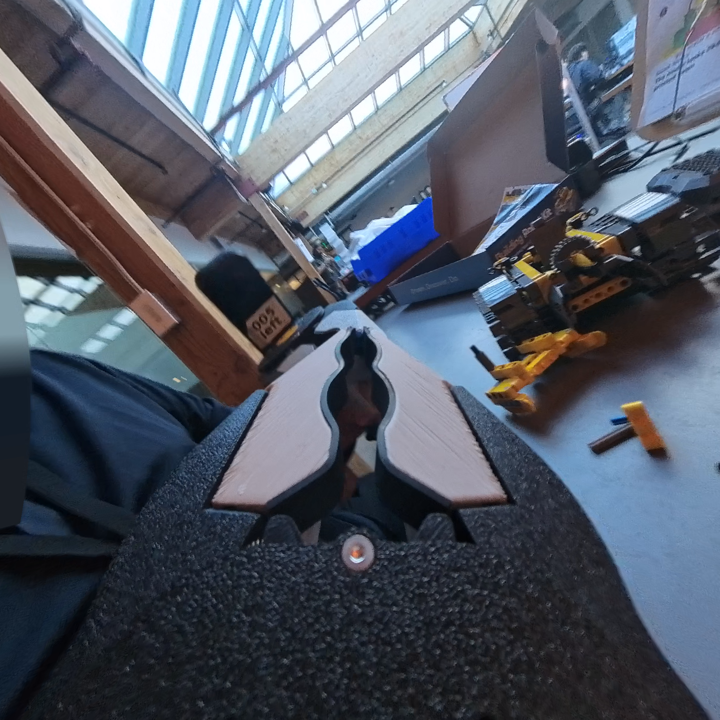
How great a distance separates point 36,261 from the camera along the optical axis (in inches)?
97.44

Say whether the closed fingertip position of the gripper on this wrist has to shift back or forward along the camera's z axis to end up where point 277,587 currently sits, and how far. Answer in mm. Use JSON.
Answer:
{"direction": "back", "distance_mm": 105}

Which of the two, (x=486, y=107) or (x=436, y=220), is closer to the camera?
(x=486, y=107)

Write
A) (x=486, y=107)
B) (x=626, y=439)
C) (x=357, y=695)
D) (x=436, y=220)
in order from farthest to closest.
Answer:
(x=436, y=220), (x=486, y=107), (x=626, y=439), (x=357, y=695)

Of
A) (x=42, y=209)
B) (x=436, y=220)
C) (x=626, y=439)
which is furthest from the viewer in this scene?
(x=42, y=209)

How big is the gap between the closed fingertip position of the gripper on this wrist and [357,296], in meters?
0.843

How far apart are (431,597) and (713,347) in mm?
229

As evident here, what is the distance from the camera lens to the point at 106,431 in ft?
0.834

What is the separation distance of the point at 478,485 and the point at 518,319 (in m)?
0.221

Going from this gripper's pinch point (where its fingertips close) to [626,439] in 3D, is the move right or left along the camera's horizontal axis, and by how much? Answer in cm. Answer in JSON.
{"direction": "right", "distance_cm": 14.1}

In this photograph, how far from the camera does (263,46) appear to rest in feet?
16.205

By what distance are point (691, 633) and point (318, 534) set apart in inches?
10.82

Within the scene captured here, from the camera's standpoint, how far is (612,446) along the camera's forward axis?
6.31 inches

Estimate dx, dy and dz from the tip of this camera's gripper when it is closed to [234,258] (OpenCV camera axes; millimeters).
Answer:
(-96, -64, 80)

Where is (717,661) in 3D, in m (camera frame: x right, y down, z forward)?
(0.106, 0.089, 0.090)

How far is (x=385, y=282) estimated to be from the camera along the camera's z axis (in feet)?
2.843

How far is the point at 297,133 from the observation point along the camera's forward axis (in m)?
4.768

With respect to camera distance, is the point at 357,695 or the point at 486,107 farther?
the point at 486,107

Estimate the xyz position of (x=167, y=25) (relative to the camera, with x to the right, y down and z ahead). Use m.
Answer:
(-2.369, -4.113, 3.716)

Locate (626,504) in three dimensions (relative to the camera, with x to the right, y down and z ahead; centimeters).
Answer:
(12.0, 6.5, 13.5)

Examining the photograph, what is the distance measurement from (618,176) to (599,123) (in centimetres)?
449.2

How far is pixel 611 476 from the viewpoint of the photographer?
14.9 centimetres

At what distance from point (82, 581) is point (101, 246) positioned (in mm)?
989

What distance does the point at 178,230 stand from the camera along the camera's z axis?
472.3 cm

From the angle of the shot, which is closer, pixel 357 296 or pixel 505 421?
pixel 505 421

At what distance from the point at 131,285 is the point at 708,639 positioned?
3.739 ft

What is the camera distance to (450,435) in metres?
0.079
